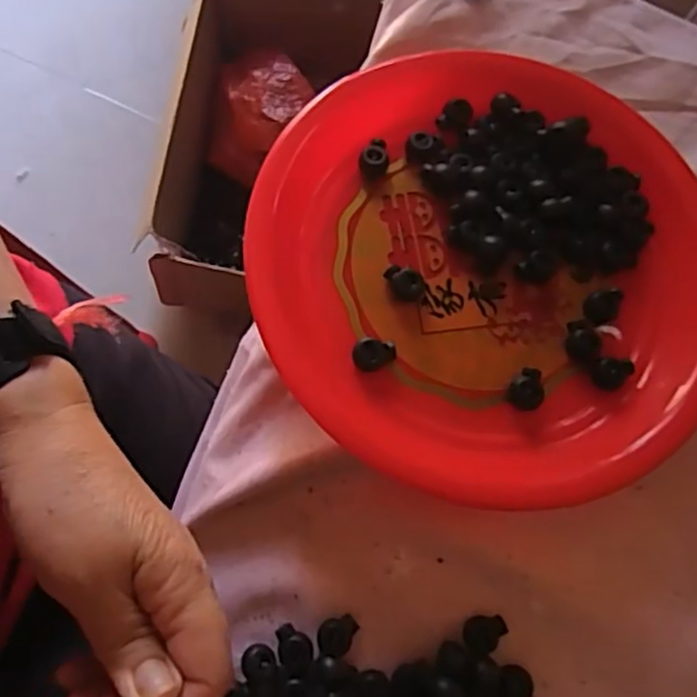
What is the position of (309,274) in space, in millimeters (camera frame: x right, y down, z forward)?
(-21, -41, 370)

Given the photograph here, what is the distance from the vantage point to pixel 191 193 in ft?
2.926

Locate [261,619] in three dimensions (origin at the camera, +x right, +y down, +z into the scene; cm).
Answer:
(-4.7, 14.3, 37.0)

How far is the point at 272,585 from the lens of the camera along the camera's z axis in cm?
37.1

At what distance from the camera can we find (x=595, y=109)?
1.332 feet

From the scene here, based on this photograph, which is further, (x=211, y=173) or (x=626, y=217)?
(x=211, y=173)

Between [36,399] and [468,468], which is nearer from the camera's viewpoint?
[36,399]

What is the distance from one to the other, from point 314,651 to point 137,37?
881 millimetres

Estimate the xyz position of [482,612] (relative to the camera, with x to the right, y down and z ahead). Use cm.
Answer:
(7.0, 13.9, 37.5)

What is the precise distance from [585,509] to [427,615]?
4.06 inches

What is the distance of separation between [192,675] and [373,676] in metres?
0.135

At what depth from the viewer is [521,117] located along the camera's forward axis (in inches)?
16.07

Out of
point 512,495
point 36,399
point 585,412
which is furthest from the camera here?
point 585,412

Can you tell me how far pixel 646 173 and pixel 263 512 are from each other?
29.4cm

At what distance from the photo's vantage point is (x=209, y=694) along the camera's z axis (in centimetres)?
25.9

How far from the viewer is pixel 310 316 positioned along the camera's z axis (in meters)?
0.361

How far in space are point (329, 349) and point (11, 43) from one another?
0.870m

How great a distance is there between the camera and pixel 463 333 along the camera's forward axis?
38.0cm

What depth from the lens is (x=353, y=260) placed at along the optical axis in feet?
1.263

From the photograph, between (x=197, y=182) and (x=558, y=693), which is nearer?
(x=558, y=693)

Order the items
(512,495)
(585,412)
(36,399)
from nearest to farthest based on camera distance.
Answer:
(36,399), (512,495), (585,412)

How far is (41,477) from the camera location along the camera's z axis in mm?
262

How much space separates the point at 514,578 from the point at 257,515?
0.142m
